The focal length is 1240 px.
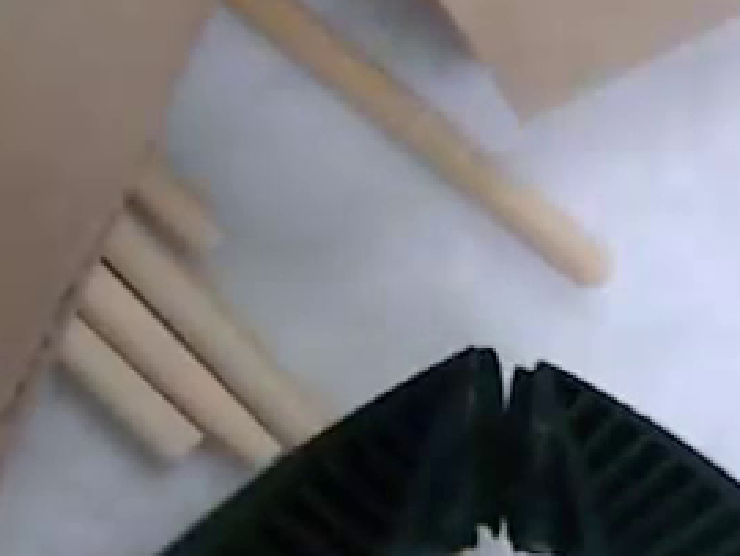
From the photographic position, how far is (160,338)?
0.14 meters

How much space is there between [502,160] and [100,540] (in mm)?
64

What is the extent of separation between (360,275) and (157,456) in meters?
0.03

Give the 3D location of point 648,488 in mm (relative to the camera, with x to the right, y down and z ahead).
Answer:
(25, 19, 110)

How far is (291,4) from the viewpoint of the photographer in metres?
0.14

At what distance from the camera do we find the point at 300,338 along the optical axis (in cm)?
15.0

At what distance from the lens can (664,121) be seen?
147mm

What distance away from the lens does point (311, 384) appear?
0.15 metres

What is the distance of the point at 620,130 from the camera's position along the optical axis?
0.15 m

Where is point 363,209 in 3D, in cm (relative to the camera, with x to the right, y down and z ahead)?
(-0.1, -0.8, 15.0)

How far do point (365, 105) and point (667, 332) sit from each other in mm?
45

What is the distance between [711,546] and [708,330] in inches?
1.95

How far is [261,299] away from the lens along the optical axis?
5.92 inches

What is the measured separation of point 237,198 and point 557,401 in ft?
0.16

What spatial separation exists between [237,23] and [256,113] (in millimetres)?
11

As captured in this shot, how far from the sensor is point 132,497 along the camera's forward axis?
15.1 cm

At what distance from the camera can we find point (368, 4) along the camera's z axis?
5.86 inches

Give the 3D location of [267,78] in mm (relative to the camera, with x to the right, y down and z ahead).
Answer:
(-12, -24, 152)
